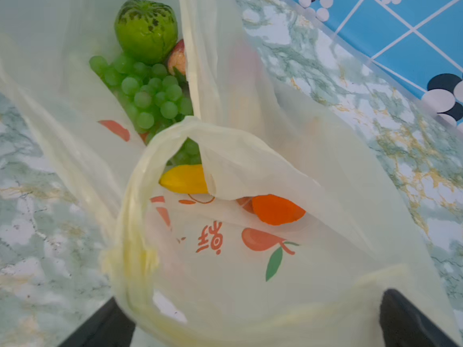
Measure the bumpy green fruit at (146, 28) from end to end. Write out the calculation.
Physical size ≈ 6.9 cm
Edge pixels: (131, 55), (161, 3)
Apparent size = sqrt((161 - 131)^2 + (55 - 3)^2) = 60 px
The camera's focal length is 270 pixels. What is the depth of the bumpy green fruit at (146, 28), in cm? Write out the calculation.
Distance from the camera = focal length * physical size / apparent size = 270 * 6.9 / 60 = 31.1 cm
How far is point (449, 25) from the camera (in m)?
0.422
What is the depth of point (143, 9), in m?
0.309
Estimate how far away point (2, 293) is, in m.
0.249
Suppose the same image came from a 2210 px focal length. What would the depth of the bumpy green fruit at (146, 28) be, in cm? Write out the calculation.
Distance from the camera = focal length * physical size / apparent size = 2210 * 6.9 / 60 = 254.2 cm
